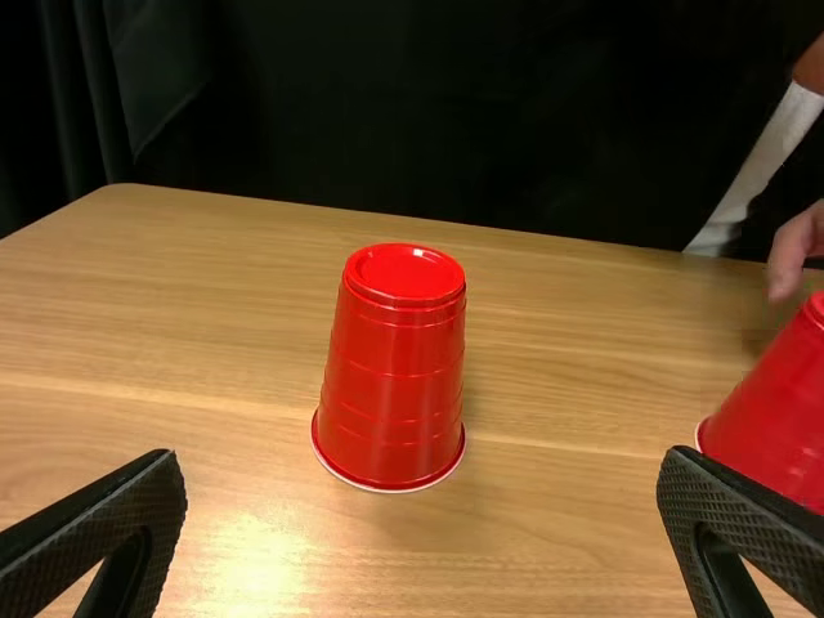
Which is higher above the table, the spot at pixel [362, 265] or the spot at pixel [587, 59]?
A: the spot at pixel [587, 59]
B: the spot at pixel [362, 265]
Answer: A
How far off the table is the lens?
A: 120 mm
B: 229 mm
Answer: B
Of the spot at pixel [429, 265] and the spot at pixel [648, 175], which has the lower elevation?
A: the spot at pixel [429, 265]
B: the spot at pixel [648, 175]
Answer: B
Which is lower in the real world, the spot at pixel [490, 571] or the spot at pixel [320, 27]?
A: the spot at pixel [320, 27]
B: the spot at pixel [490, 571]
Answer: B
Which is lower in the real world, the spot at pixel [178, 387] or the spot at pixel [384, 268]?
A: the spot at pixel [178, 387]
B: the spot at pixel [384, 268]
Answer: A
